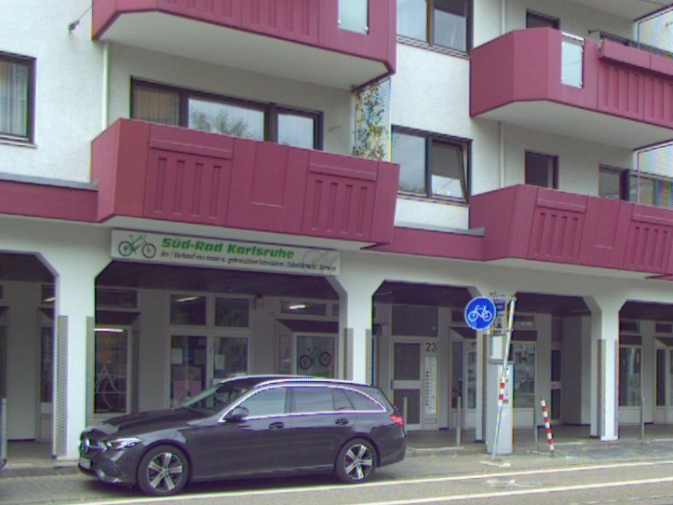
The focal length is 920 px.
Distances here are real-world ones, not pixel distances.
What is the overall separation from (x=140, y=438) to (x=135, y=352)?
23.4 ft

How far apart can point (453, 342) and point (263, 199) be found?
9501 mm

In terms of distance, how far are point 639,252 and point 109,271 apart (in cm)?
1067

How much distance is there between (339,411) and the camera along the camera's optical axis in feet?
42.3

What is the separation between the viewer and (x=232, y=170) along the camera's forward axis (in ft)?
45.7

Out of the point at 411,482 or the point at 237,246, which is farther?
the point at 237,246

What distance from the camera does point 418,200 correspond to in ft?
57.1

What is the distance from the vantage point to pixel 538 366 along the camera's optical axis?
23870mm

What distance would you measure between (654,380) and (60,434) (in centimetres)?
1824

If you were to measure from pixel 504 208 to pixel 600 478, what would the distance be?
19.6 ft

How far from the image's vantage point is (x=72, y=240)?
14.0 m

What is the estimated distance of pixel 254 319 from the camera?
1976 cm

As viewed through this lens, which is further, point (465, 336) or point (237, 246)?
point (465, 336)

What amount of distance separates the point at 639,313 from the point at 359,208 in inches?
549

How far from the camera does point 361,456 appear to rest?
13.0 metres

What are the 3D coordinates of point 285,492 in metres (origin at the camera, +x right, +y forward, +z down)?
(-0.63, 11.08, 2.83)

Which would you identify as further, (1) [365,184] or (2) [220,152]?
(1) [365,184]

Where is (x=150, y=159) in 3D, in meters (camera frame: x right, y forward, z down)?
(-2.62, 13.32, -1.23)

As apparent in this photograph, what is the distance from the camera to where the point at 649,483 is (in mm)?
11606

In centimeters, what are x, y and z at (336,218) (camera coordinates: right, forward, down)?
(2, 1494, -51)

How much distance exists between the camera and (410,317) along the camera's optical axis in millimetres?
22522

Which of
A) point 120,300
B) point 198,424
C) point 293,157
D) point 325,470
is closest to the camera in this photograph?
point 198,424

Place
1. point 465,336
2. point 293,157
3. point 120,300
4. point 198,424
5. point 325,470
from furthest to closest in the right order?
point 465,336, point 120,300, point 293,157, point 325,470, point 198,424
